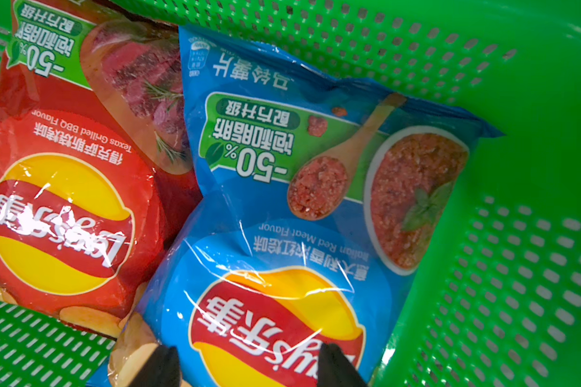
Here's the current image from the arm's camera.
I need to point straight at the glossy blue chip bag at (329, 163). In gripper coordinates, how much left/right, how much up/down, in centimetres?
3.6 cm right, 2.8 cm up

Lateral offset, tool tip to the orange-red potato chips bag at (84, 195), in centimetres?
9.0 cm left

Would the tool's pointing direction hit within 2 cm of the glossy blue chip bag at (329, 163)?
No

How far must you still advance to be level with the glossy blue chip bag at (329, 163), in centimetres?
~7.0 cm

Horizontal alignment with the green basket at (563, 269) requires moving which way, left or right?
Right

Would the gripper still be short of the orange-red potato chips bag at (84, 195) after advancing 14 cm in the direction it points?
No

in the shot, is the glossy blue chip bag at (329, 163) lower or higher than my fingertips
Higher

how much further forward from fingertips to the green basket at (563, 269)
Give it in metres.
~0.041 m

